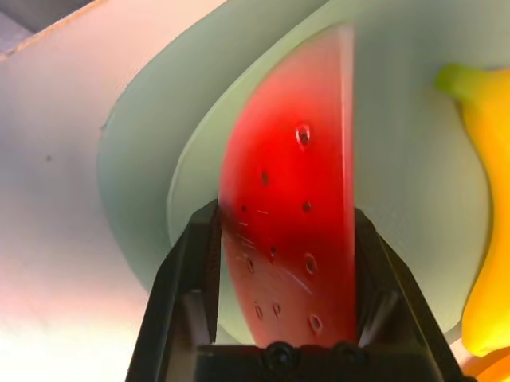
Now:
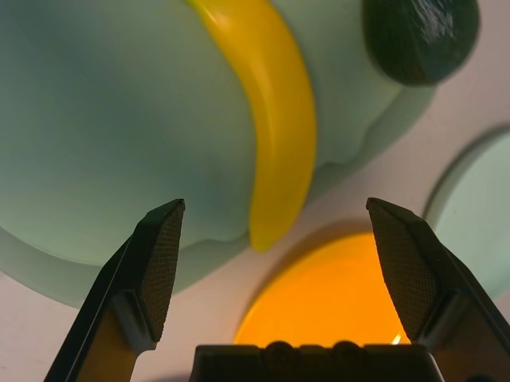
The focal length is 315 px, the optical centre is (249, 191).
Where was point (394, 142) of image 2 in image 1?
out of view
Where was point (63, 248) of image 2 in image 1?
hidden
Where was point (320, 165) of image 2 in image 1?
out of view
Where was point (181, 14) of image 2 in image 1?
[440, 103]
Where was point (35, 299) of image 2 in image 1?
out of view
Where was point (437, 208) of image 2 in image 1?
out of view
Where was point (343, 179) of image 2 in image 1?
out of view
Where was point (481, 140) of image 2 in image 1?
out of view
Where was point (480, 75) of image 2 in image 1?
out of view
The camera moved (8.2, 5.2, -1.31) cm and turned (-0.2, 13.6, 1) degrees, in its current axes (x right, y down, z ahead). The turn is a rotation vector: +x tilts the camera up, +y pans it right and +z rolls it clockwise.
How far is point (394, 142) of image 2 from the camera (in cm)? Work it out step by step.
In image 1: out of view, so can't triangulate
Estimated depth ~ 24.2 cm
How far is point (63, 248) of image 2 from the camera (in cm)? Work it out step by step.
In image 1: hidden, so can't triangulate
Estimated depth ~ 17.0 cm
